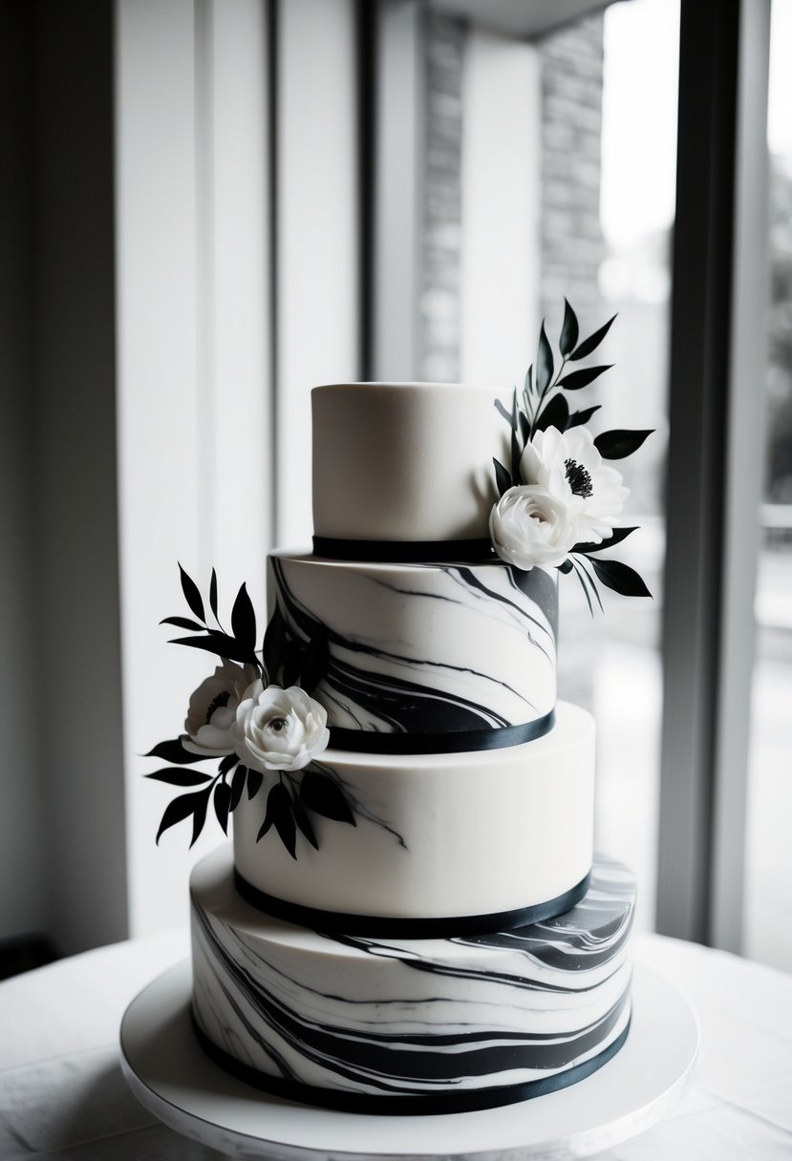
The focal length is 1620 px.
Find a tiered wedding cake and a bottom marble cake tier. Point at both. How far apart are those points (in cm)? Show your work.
Tiered wedding cake: at (408, 773), depth ≈ 109.1 cm
Bottom marble cake tier: at (410, 1001), depth ≈ 107.2 cm
Difference in the image plane ≈ 14.8 cm
Depth difference = 109.1 − 107.2 = 1.9 cm
Straight-line distance = √(difference in the image plane² + depth difference²) = √(14.8² + 1.9²) = 14.9 cm
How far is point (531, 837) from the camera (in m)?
1.122
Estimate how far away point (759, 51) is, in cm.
147.5
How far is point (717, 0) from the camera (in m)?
1.471
